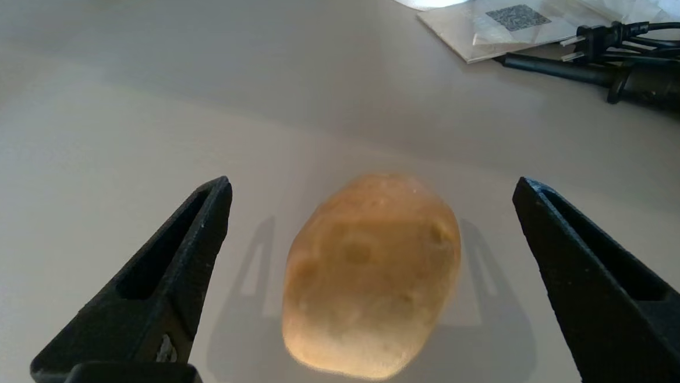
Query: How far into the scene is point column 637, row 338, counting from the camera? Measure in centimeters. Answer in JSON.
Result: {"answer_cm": 7.2}
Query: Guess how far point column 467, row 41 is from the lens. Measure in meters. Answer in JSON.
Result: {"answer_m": 0.290}
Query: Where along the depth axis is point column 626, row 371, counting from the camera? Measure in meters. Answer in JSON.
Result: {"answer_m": 0.073}
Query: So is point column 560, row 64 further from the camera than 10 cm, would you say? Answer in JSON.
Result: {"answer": true}
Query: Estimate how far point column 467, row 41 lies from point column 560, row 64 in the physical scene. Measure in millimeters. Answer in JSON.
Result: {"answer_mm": 68}
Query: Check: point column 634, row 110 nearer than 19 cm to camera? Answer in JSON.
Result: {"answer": false}
